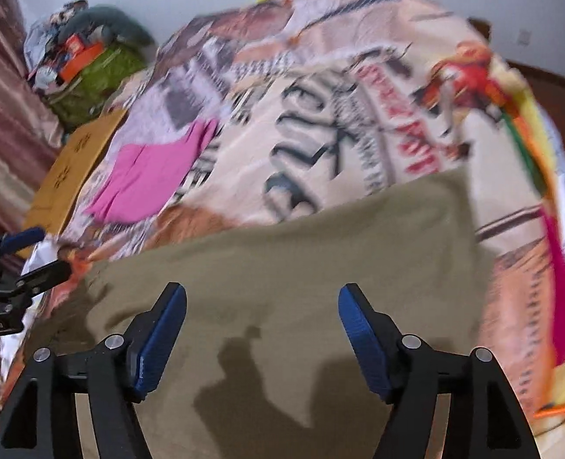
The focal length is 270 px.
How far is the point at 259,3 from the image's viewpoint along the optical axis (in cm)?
49.6

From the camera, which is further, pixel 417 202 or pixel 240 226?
pixel 240 226

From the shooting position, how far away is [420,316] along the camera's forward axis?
0.170m

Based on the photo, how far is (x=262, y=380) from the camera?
0.162 meters

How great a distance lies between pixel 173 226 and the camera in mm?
277

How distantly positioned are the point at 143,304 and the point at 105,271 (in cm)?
8.4

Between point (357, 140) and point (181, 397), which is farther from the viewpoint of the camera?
point (357, 140)

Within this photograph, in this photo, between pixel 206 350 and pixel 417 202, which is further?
pixel 417 202

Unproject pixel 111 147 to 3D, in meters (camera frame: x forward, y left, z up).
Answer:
(0.501, 0.384, 0.185)

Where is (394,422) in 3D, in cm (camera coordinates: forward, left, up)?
(4.6, -2.7, -4.5)

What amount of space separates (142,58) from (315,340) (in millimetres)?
1865

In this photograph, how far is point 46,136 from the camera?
1.175 metres

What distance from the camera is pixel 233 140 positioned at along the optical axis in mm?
289

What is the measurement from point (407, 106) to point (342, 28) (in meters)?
0.229

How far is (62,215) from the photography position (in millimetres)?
500

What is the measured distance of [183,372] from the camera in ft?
0.529

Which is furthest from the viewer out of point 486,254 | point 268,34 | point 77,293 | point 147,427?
point 268,34

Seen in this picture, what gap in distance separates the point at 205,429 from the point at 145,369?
0.390 feet

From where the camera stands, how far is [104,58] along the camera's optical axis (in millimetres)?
1045

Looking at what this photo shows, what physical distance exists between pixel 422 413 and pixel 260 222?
213 mm

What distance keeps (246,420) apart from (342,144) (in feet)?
0.804

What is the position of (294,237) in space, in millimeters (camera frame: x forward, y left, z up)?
(224, -10, -7)

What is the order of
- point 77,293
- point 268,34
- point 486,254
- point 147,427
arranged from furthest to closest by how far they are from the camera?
1. point 268,34
2. point 77,293
3. point 486,254
4. point 147,427
